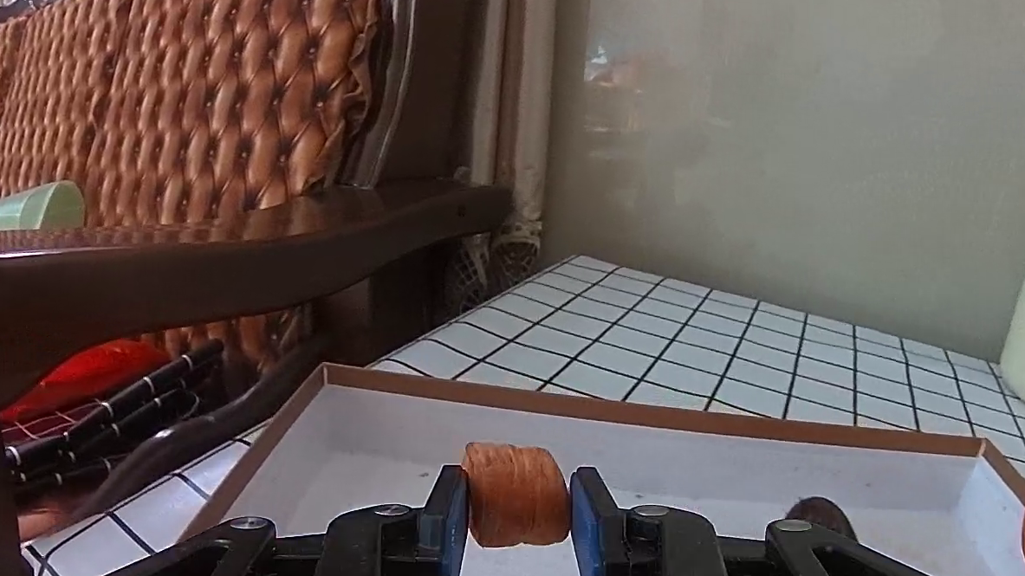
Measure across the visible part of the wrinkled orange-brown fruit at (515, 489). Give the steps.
Physical span ≈ 2.2 cm
Opposite edges: (513, 445), (519, 545)
Span in pixels = √((519 − 513)² + (545 − 445)²) = 100 px
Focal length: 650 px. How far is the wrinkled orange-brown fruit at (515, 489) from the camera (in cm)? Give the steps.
Distance from the camera = focal length × physical span ÷ span in pixels = 650 × 2.2 ÷ 100 = 14.3 cm
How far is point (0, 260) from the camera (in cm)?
20.7
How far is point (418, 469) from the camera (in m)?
0.285
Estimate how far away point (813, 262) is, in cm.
57.3
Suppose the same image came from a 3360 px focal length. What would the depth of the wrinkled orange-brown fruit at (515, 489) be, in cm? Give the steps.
Distance from the camera = focal length × physical span ÷ span in pixels = 3360 × 2.2 ÷ 100 = 73.9 cm
